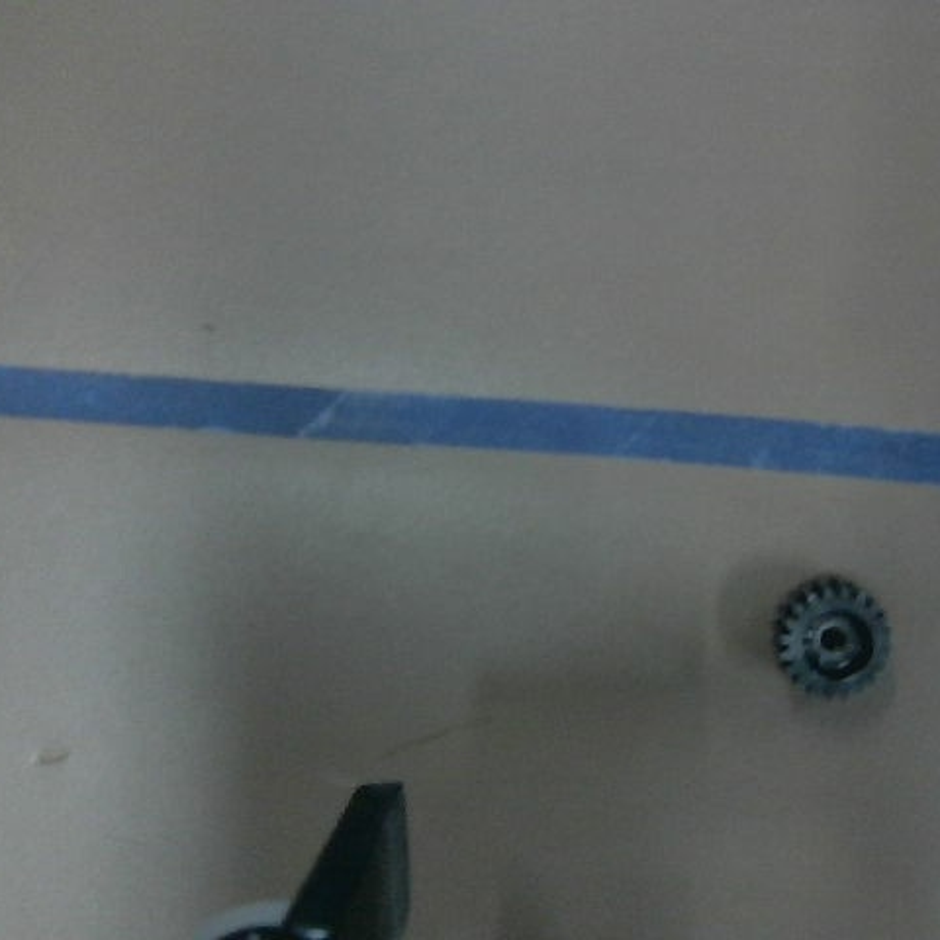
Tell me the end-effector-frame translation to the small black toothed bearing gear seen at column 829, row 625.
Move 31mm right, 26mm up and 20mm forward.
